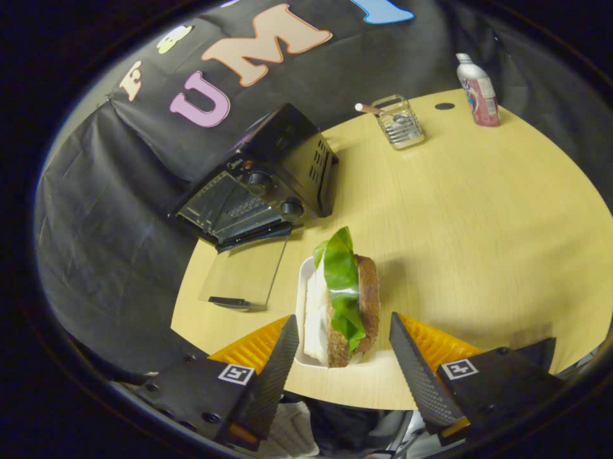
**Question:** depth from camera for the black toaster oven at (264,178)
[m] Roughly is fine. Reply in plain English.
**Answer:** Looking through the camera, the black toaster oven at (264,178) is about 0.28 m away.

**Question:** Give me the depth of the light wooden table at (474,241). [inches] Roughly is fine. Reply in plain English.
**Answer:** From the lens, the light wooden table at (474,241) is about 7 in away.

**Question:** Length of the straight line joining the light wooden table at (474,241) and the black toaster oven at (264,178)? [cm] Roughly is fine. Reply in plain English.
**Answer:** The distance from the light wooden table at (474,241) to the black toaster oven at (264,178) is 29 cm.

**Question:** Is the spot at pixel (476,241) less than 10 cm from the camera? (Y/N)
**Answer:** N

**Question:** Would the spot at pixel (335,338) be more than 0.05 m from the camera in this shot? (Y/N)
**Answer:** Y

